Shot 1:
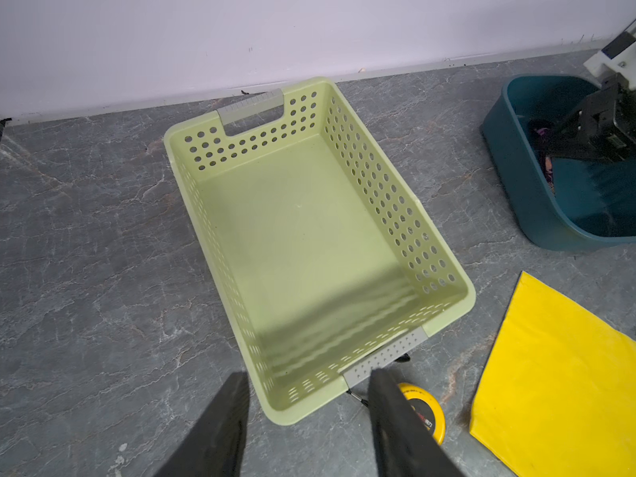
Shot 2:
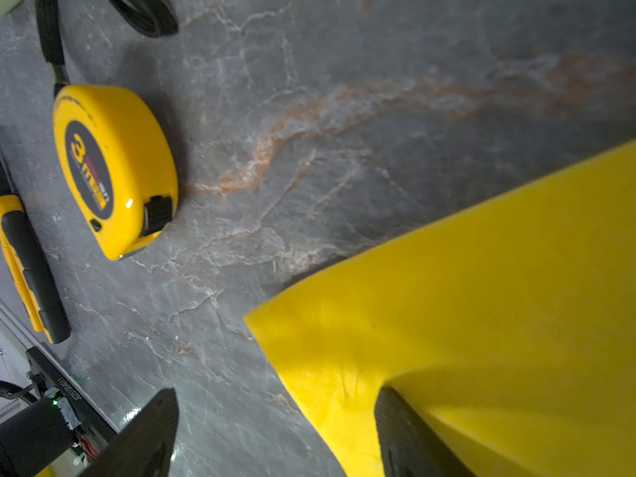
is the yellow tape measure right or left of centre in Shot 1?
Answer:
right
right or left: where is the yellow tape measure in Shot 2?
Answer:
left
